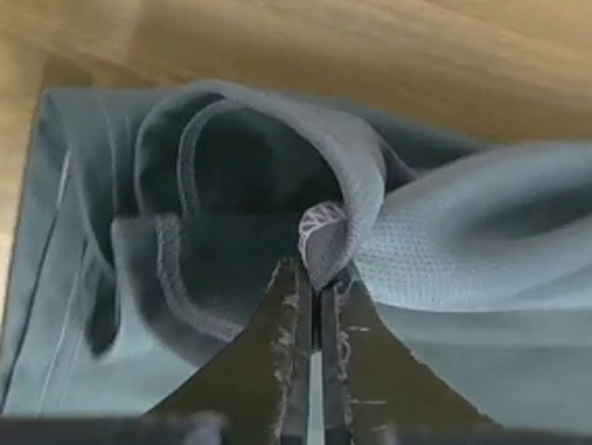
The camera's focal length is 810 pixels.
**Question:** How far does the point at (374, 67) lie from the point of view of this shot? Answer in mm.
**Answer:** 294 mm

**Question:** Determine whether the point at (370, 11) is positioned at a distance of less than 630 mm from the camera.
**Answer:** yes

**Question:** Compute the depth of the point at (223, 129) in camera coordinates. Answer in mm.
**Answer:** 257 mm

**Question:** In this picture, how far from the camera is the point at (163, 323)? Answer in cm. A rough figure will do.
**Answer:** 26 cm

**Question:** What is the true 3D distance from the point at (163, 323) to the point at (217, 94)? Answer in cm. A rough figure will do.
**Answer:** 8 cm

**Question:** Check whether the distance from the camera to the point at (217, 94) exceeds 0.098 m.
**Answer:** yes

